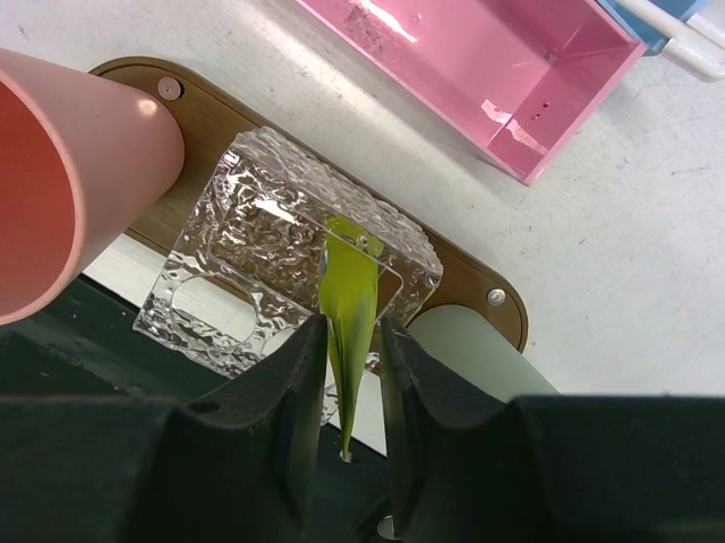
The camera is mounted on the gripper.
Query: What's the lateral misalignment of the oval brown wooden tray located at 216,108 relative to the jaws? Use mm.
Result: 74 millimeters left.
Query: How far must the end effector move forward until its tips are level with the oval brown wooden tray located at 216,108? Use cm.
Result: Around 13.8 centimeters.
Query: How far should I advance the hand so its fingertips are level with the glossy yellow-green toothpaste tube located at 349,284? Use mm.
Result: Around 13 millimeters.
